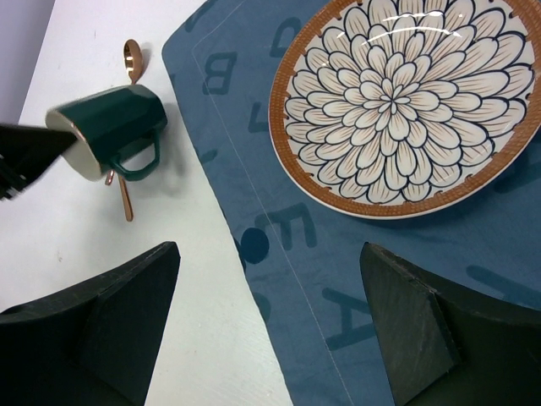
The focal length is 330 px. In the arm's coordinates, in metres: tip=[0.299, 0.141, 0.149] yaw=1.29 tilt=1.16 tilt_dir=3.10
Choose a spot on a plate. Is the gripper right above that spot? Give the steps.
Plate: pixel (406, 101)
Where the gripper would land: (357, 263)
Error right in the picture ≈ 0.051 m
Error up in the picture ≈ 0.127 m
Picture right, in the arm's axes = (cos(yaw), sin(yaw)) = (cos(1.29), sin(1.29)) = (0.277, 0.961)
Picture up, in the arm's axes = (-sin(yaw), cos(yaw)) = (-0.961, 0.277)
Move = error right × picture right + error up × picture up = 0.051 × (0.277, 0.961) + 0.127 × (-0.961, 0.277) = (-0.108, 0.084) m
Goal = tip + move = (0.299, 0.141) + (-0.108, 0.084) = (0.191, 0.225) m
Length of the move = √((-0.108)² + 0.084²) = 0.137 m
Lined up (within 0.02 m)? 0.137 ≥ 0.02, so no
